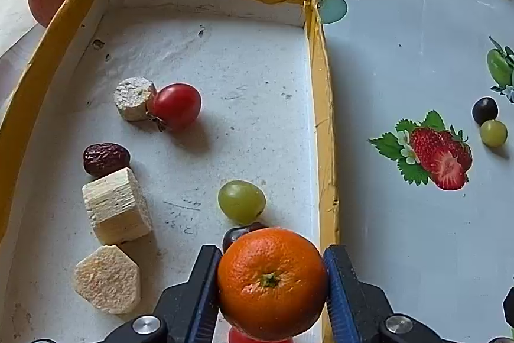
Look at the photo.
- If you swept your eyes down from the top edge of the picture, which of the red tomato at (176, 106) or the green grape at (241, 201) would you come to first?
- The red tomato
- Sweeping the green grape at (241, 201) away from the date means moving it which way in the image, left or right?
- Right
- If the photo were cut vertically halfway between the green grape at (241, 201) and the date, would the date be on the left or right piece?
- Left
